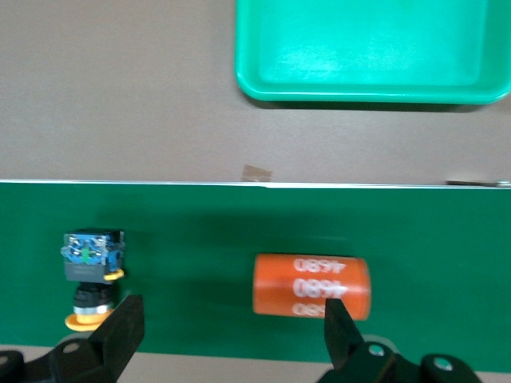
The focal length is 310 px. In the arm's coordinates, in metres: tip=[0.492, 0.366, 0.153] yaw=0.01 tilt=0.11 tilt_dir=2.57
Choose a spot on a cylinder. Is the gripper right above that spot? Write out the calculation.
Cylinder: pixel (312, 286)
Going straight down, the gripper lands at: (253, 259)
Offset right in the picture ≈ 0.044 m
Offset up in the picture ≈ -0.006 m
Picture right, in the arm's axes = (cos(yaw), sin(yaw)) = (cos(0.01), sin(0.01)) = (1.000, 0.010)
Picture up, in the arm's axes = (-sin(yaw), cos(yaw)) = (-0.010, 1.000)
Move = offset right × picture right + offset up × picture up = 0.044 × (1.000, 0.010) + (-0.006) × (-0.010, 1.000) = (0.044, -0.006) m
Target = tip + move = (0.492, 0.366) + (0.044, -0.006) = (0.536, 0.360) m
Length of the move = √(0.044² + (-0.006)²) = 0.044 m
Lined up (within 0.02 m)? 0.044 ≥ 0.02, so no
